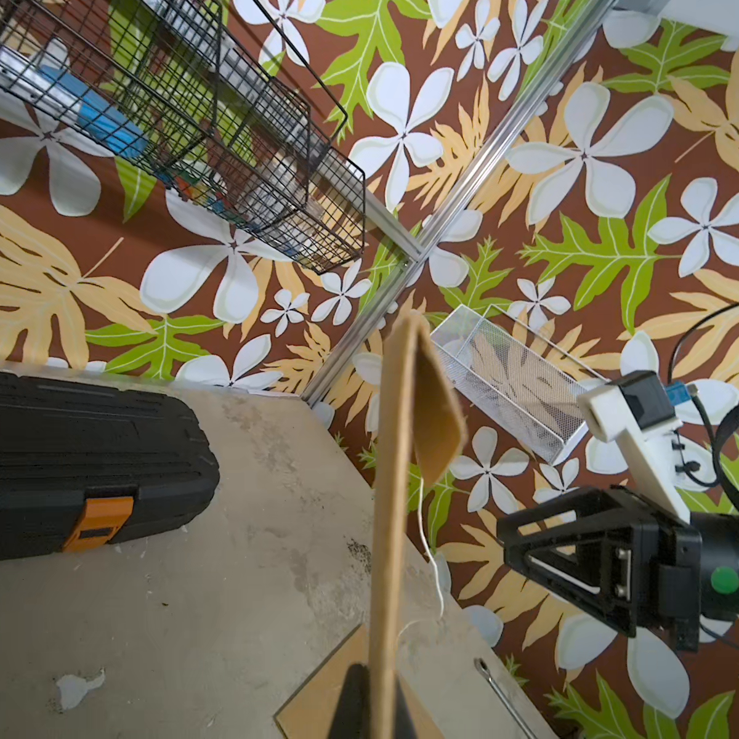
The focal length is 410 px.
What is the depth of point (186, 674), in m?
0.330
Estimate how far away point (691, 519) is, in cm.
27.3
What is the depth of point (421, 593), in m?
0.626
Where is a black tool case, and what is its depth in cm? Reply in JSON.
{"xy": [5, 465], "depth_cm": 28.9}
